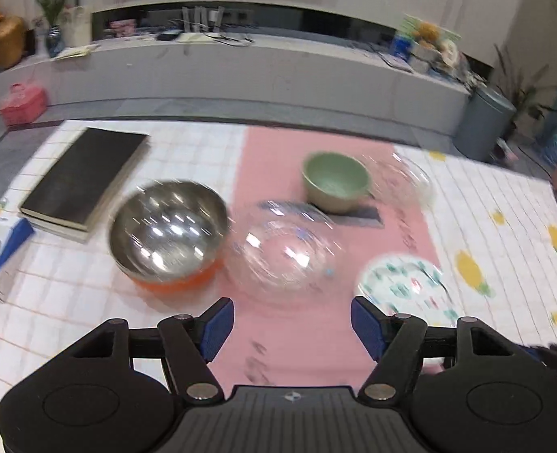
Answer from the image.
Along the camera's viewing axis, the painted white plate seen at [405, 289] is 35.2 cm out.
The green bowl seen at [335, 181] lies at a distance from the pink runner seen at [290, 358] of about 26.8 cm.
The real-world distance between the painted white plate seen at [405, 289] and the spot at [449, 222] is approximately 18.4 cm.
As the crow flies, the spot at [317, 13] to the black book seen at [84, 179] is 155.7 cm.
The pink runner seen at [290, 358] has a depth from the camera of 28.9 cm.
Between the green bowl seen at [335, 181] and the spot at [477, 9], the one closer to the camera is the green bowl seen at [335, 181].
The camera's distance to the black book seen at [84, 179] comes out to 38.8 cm.
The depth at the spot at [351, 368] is 28.6 cm.
